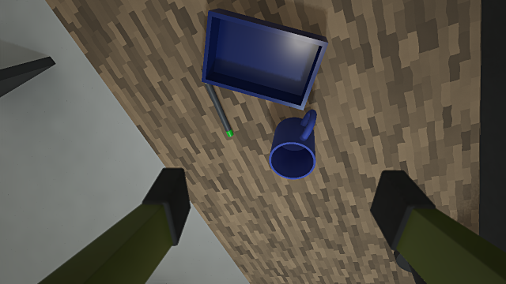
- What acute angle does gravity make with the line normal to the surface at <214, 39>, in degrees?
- About 89°
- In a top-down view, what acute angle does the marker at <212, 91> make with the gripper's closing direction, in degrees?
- About 71°
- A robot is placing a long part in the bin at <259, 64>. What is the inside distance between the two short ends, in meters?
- About 0.140 metres
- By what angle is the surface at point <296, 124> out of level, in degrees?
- About 90°
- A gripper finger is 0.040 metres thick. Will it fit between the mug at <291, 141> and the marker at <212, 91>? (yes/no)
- Yes
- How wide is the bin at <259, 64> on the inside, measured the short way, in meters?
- About 0.081 metres
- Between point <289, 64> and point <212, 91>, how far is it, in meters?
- About 0.129 metres
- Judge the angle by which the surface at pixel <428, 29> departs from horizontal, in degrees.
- About 0°
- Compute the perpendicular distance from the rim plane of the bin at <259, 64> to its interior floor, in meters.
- About 0.037 metres
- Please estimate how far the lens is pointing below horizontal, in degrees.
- About 56°
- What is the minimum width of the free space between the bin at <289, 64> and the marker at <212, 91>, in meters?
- About 0.007 metres
